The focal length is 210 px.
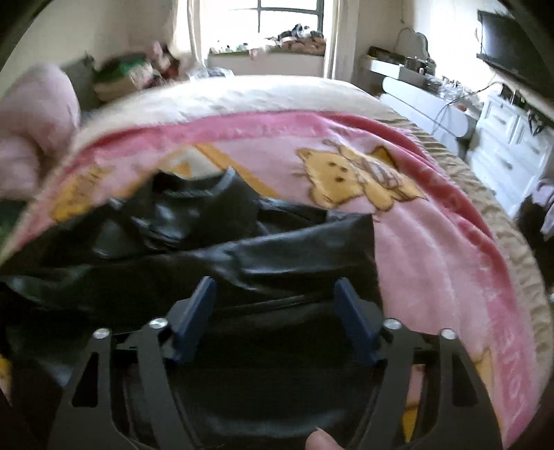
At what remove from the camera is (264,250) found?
0.560 feet

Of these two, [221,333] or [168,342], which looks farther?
[221,333]

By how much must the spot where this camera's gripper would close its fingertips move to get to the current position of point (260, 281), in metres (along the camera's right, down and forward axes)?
(-0.012, 0.004, 0.028)

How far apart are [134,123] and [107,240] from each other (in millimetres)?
681

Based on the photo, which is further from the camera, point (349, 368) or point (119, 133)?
point (119, 133)

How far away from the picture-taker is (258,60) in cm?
192.7

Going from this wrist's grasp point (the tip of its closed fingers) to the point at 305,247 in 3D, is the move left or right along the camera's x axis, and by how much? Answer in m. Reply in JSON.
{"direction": "right", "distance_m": 0.024}

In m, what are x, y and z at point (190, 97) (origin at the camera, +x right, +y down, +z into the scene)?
(-0.392, -0.602, 0.793)

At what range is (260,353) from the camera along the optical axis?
127mm

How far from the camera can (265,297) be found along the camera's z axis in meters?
0.152

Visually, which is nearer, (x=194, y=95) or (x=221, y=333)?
(x=221, y=333)

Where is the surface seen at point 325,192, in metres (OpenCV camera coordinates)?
(0.068, -0.047, 0.279)

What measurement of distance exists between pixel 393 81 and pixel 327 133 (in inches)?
70.28

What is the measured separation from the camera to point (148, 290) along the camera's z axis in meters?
0.153

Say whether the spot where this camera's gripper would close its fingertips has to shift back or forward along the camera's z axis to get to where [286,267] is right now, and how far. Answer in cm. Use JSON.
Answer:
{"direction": "forward", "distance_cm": 3.2}

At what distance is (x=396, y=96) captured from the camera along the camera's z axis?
4.591 feet

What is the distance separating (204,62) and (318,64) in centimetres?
133.7

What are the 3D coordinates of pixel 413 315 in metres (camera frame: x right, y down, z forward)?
(0.132, 0.084, 0.158)

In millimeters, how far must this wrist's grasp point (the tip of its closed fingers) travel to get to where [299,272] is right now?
34

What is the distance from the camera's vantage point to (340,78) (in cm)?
196.6

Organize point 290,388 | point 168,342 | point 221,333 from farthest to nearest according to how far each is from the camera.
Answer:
point 221,333 → point 290,388 → point 168,342

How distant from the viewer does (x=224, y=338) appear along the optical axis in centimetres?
12.9

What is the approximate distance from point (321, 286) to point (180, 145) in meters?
0.403

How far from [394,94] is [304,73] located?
3.821 feet

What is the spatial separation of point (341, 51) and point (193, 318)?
8.863ft

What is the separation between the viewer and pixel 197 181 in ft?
0.947

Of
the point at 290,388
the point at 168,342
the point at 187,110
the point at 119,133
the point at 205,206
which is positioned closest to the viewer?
the point at 168,342
